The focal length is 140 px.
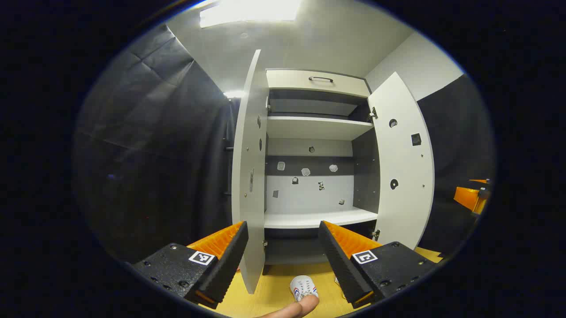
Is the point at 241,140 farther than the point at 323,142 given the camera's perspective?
No

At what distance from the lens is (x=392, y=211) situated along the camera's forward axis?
337mm

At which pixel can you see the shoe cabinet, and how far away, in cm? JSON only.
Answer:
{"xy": [316, 128], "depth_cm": 59.6}

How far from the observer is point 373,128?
50.8 cm

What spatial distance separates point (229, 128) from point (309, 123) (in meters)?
0.850

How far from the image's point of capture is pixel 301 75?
0.552 meters

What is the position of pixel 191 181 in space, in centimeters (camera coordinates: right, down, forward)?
(-50.7, 13.6, 65.9)

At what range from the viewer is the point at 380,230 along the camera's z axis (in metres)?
0.370

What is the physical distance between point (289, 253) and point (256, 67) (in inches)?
28.56

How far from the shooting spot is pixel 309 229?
628mm

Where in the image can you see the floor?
(274, 291)

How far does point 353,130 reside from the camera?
58.6cm

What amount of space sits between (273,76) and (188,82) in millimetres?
550

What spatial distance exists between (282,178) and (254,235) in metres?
0.454

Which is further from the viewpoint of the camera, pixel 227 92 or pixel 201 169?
pixel 227 92

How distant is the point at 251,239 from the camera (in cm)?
24.7

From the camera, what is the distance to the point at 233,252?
0.084m

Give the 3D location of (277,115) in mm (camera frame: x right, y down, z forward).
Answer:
(-30, -288, 761)

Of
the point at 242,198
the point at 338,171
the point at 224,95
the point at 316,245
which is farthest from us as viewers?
the point at 224,95
